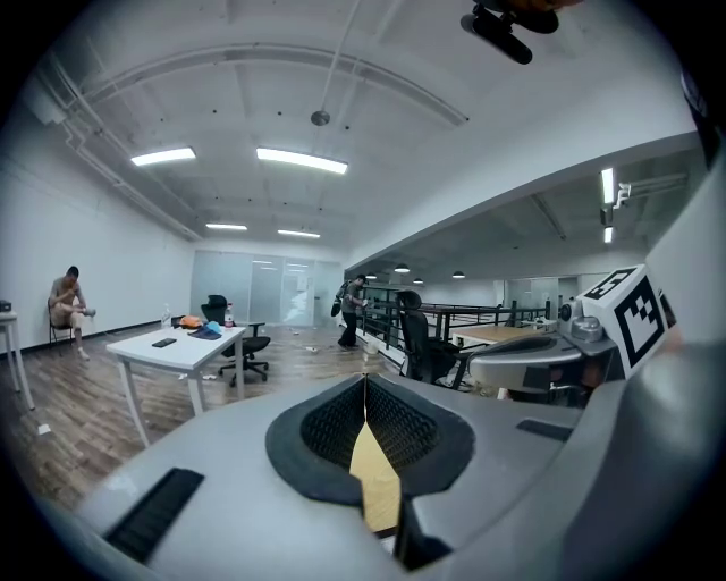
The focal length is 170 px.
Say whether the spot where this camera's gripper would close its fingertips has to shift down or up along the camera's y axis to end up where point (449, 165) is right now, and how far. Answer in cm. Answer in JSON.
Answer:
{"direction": "up", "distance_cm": 174.1}

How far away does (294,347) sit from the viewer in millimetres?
3299

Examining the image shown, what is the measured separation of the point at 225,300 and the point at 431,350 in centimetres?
261.3

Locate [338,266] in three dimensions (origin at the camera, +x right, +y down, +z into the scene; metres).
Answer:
(-0.976, -0.939, 6.459)

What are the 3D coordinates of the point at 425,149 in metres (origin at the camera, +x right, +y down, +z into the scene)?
(1.025, -2.350, 2.276)

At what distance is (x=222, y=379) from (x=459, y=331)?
120.87 inches

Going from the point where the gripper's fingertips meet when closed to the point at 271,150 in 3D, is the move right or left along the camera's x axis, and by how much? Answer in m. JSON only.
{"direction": "left", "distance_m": 1.169}

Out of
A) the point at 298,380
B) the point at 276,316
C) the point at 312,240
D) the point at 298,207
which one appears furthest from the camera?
the point at 312,240

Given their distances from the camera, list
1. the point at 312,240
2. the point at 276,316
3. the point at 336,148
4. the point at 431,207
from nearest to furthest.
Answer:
the point at 431,207, the point at 336,148, the point at 276,316, the point at 312,240

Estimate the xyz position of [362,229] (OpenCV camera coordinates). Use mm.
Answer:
(-50, -1796, 4882)

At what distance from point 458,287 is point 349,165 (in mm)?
7381

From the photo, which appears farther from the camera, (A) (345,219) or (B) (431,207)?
(A) (345,219)

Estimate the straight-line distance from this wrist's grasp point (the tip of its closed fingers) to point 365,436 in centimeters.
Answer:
47.0

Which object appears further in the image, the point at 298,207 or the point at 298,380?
the point at 298,207

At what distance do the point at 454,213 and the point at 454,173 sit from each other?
580 mm

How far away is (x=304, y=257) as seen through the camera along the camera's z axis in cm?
595.9

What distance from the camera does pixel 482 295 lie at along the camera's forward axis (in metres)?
6.985

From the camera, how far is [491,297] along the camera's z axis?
21.926 feet

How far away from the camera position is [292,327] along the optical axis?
5.351m

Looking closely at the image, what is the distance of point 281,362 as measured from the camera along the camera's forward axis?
2.479m

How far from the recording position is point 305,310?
5864 mm

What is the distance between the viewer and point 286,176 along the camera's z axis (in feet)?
10.775

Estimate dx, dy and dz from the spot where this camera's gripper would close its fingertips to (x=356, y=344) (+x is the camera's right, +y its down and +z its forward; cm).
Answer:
(-18.2, 122.4, 383.8)

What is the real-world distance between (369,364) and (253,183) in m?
4.865

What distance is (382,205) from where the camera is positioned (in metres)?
3.690

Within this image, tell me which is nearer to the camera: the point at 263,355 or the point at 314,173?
the point at 263,355

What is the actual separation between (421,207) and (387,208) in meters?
1.227
